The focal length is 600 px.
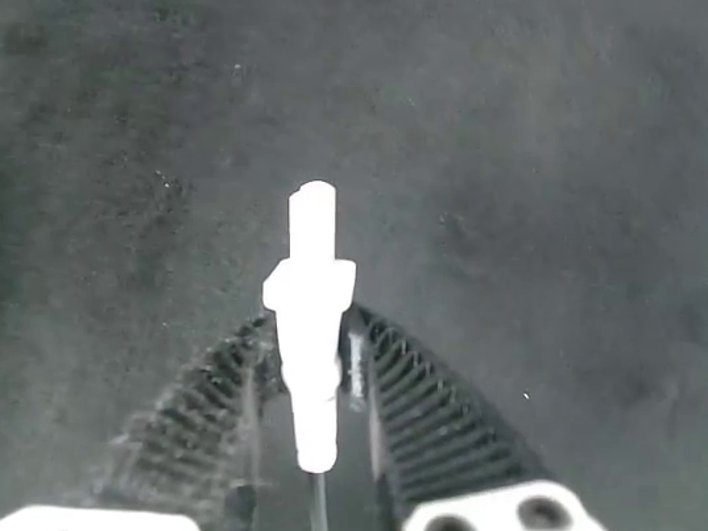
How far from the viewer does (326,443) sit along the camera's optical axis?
13.7 cm

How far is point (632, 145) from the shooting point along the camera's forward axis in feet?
0.73

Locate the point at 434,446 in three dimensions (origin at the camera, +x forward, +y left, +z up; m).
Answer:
(0.090, -0.012, -0.027)

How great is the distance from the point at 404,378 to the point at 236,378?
29 millimetres

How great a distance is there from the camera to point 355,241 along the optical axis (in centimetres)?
21.2

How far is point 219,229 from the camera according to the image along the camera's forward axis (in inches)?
8.00

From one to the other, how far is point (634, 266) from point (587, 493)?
3.69 inches

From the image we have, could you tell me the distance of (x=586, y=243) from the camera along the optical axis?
0.741 ft

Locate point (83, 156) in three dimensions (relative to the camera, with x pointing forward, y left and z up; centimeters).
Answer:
(19.2, 8.7, 3.5)

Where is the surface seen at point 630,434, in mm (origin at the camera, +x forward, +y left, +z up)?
(244, -111, -68)

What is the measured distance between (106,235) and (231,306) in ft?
0.15

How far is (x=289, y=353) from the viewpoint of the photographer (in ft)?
0.40

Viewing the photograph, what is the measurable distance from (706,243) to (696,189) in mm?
22

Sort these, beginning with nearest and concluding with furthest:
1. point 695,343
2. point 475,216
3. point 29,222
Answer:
point 29,222
point 475,216
point 695,343

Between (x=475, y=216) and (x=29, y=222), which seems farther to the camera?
(x=475, y=216)

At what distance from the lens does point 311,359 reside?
122 millimetres

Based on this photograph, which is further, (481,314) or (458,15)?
(481,314)

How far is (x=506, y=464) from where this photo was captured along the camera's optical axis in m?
0.09

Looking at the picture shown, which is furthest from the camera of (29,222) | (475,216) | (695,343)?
(695,343)

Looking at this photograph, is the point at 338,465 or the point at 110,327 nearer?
the point at 110,327

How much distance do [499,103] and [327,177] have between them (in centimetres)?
6.7

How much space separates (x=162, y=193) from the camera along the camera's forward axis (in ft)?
0.65

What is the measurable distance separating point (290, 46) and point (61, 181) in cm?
8.6
